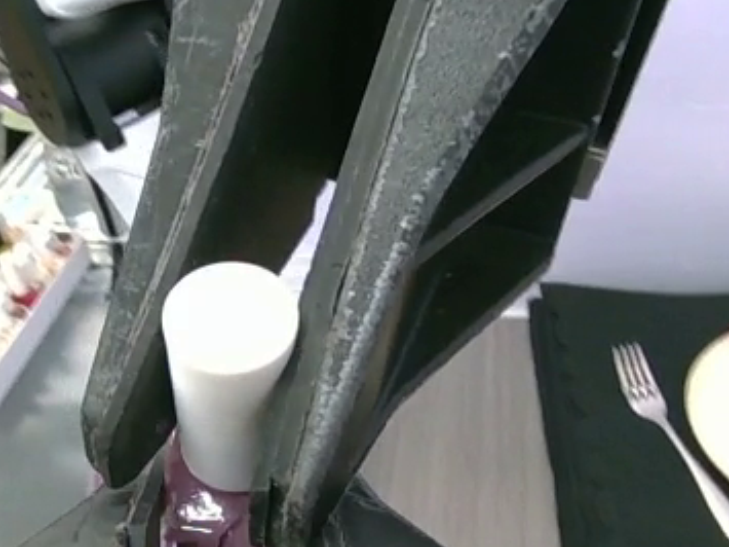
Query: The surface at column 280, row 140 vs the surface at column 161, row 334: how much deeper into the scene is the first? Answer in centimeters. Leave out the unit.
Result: 2.2
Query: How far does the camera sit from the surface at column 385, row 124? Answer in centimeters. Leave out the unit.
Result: 10.5
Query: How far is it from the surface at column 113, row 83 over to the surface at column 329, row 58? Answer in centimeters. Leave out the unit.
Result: 32.6
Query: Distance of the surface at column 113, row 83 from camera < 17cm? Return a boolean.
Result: False
